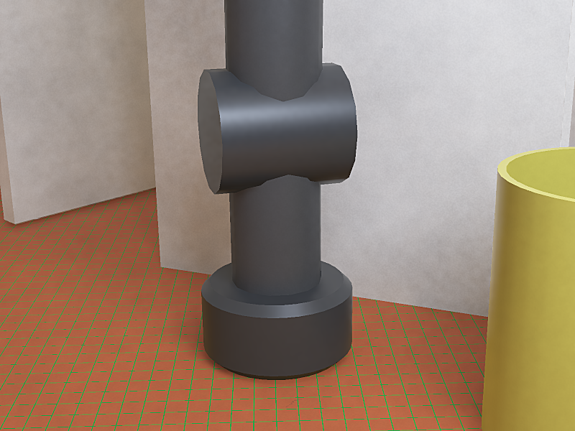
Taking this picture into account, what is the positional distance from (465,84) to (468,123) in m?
0.018

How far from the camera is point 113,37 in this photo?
0.600 m

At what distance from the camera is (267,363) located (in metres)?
0.365

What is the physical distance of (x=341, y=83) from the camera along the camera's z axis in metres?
0.354

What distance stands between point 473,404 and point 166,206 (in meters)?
0.216

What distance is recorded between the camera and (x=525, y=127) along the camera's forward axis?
39.7cm

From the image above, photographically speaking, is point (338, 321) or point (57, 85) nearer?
point (338, 321)

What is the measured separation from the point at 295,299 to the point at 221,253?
124 millimetres

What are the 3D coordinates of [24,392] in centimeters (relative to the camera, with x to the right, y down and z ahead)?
(-11.1, 7.5, 36.4)

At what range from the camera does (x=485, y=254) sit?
1.384 feet

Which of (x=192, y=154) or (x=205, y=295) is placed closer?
(x=205, y=295)

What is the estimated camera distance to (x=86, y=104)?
595mm

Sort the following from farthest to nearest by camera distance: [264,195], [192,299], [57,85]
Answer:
[57,85] > [192,299] > [264,195]

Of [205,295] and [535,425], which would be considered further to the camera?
[205,295]

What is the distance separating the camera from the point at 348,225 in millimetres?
447

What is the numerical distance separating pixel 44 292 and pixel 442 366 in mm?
220

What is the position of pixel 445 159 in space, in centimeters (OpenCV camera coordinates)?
(7.6, -2.7, 41.6)

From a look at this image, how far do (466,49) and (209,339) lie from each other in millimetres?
176

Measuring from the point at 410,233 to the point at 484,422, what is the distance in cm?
12.8

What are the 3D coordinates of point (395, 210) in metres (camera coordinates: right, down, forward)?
(0.054, -0.002, 0.434)

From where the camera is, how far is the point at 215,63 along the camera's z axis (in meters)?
0.451

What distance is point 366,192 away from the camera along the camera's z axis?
1.435 ft

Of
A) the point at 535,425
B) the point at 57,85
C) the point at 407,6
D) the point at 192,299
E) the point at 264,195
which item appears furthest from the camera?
the point at 57,85
